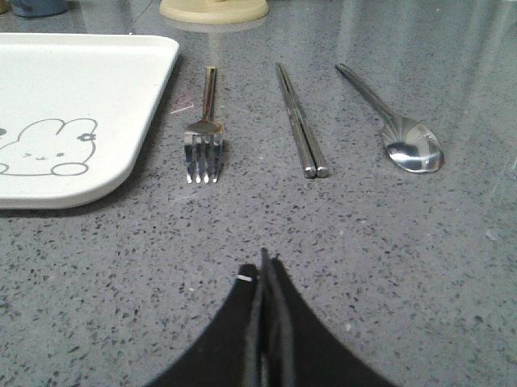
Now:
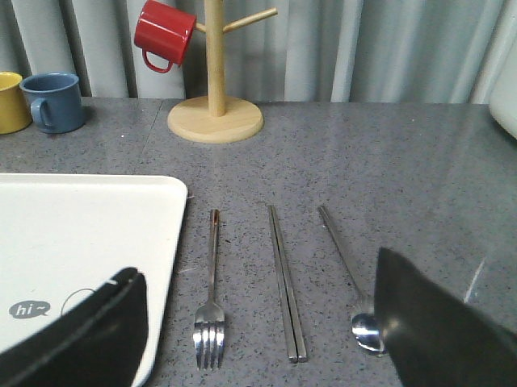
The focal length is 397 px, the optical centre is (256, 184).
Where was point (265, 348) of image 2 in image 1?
[274, 167]
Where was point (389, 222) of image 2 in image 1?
[421, 76]
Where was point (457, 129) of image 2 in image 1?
[488, 16]
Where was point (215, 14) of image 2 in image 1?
out of view
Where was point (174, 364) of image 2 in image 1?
[158, 178]
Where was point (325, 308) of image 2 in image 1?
[349, 137]
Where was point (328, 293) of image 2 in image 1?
[351, 126]
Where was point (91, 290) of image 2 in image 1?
[59, 120]
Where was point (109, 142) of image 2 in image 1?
[92, 22]
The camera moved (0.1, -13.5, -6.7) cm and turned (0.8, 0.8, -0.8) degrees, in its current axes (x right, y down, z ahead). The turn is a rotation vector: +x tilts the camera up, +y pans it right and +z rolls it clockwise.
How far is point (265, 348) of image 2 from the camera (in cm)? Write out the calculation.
Match in image 1: (274, 167)
Lens distortion: small
Corrected for the turn = (274, 167) rotated by (-0.8, -0.8, 0.8) degrees = (269, 173)
Shift in y = 173 − 348 = -175 px
Pixels from centre = 173 − 184 = -11 px
Depth = (focal length × move down − pixels from centre × move ahead) ÷ shift = (397 × (-13.5) − (-11) × (-6.7)) ÷ (-175) = (-5359.5 − 73.7) ÷ (-175) = -5433.2 ÷ (-175) = 31.0 cm
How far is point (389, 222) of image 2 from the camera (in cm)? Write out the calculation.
Match in image 1: (421, 76)
Lens distortion: small
Corrected for the turn = (421, 76) rotated by (-0.8, -0.8, 0.8) degrees = (415, 85)
Shift in y = 85 − 222 = -137 px
Pixels from centre = 85 − 184 = -99 px
Depth = (focal length × move down − pixels from centre × move ahead) ÷ shift = (397 × (-13.5) − (-99) × (-6.7)) ÷ (-137) = (-5359.5 − 663.3) ÷ (-137) = -6022.8 ÷ (-137) = 44.0 cm
